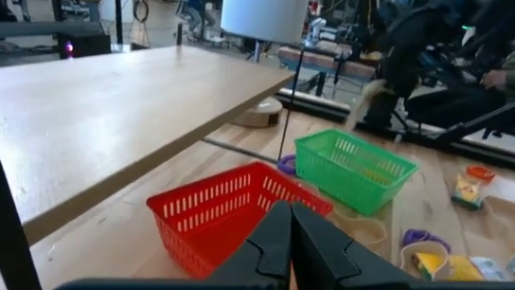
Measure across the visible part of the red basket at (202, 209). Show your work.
Physical span ≈ 15.2 cm
Opposite edges: (164, 244), (289, 179)
Apparent span = √((289 − 164)² + (244 − 179)²) = 141 px
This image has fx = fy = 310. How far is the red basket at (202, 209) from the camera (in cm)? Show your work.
Depth = focal length × physical span / apparent span = 310 × 15.2 / 141 = 33.4 cm
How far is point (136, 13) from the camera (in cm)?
369.6
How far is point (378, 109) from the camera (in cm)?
69.0
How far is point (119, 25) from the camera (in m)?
3.475
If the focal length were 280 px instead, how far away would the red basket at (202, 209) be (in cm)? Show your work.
Depth = focal length × physical span / apparent span = 280 × 15.2 / 141 = 30.2 cm
